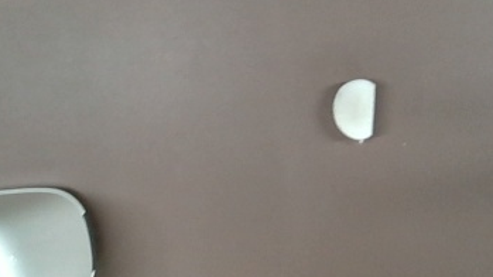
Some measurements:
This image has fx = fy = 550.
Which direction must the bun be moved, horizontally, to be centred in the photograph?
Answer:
left
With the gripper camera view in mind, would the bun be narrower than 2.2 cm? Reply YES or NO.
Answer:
NO
